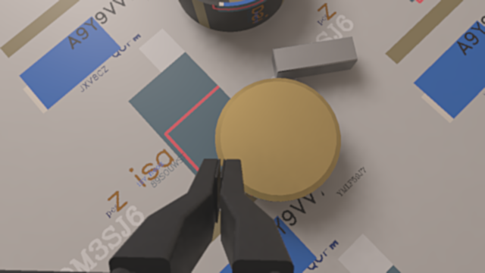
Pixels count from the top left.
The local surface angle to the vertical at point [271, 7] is 2°.
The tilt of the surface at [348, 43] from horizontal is 0°.
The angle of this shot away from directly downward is 11°.
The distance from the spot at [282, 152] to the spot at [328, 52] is 87 mm.
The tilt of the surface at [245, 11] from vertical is 1°.
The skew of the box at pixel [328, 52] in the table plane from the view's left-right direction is 9°.
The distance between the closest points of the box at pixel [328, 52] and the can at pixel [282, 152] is 9 mm.
